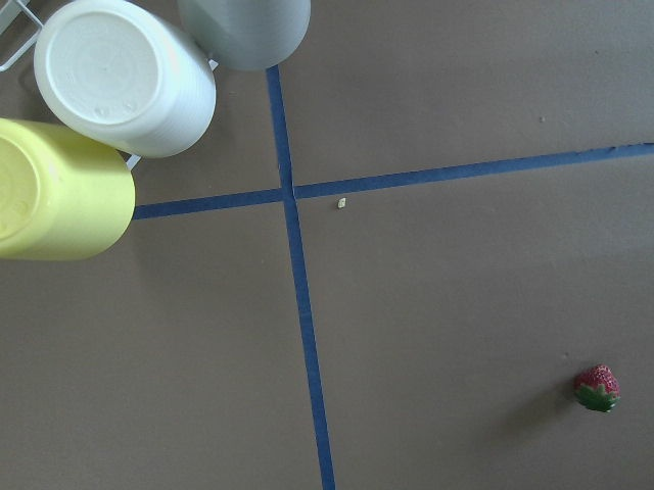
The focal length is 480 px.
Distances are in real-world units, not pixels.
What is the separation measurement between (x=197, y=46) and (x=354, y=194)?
0.153m

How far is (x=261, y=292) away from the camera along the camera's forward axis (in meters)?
0.356

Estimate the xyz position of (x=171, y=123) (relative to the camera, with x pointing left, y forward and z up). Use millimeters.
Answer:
(70, 212, 56)

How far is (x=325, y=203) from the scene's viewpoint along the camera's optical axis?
1.175 feet

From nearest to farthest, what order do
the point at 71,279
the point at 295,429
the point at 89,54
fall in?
the point at 89,54
the point at 71,279
the point at 295,429

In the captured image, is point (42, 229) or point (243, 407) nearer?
point (42, 229)

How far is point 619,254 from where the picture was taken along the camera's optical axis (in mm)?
386

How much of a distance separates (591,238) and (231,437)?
1.062 feet

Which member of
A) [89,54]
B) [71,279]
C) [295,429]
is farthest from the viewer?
[295,429]

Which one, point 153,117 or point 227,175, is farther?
point 227,175

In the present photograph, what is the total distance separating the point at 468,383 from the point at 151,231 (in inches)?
10.63

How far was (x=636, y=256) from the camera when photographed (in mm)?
388

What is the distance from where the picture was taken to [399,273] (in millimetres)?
367

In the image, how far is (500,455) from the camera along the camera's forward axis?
0.384 meters

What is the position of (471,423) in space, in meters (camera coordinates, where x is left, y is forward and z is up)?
(-0.115, 0.380, -0.140)

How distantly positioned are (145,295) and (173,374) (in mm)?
62

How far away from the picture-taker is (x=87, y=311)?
343mm

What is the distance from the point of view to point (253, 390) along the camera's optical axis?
1.180 feet

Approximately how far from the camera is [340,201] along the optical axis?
1.178ft

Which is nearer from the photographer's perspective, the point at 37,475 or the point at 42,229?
the point at 42,229

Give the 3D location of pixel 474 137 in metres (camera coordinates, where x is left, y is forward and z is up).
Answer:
(-0.114, 0.368, 0.086)

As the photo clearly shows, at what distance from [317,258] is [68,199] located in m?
0.191

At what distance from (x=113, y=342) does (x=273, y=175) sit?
16.9cm
